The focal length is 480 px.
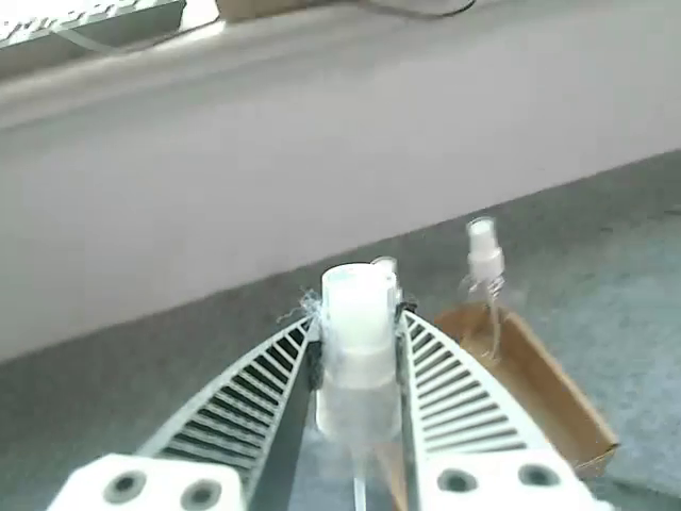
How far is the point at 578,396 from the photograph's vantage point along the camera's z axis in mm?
350

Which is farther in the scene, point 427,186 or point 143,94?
point 427,186

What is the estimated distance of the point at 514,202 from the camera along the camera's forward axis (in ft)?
1.915

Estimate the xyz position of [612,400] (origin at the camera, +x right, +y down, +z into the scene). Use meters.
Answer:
(0.219, 0.117, 0.388)

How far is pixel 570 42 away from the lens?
18.60 inches

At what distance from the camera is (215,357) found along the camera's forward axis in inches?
19.03

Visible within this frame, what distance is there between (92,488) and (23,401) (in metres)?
0.505

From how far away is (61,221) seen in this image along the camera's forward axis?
447 millimetres

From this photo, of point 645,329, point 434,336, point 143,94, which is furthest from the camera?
point 645,329

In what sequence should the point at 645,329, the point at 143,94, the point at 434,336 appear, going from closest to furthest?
1. the point at 434,336
2. the point at 143,94
3. the point at 645,329

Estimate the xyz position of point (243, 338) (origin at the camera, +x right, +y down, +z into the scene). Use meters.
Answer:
(-0.100, 0.085, 0.495)

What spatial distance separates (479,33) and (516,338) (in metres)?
0.276

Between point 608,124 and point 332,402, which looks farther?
point 608,124

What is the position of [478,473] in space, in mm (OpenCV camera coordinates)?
(21, 34, 75)

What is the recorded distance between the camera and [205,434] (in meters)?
0.091

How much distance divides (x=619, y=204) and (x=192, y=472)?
595 mm

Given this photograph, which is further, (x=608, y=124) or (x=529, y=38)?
(x=608, y=124)

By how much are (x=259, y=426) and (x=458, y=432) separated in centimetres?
3.8

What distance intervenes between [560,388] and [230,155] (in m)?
0.345

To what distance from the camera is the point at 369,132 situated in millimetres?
476

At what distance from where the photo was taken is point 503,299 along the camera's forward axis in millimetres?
479

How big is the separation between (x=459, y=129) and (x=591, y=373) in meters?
0.265

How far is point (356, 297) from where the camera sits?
127 millimetres
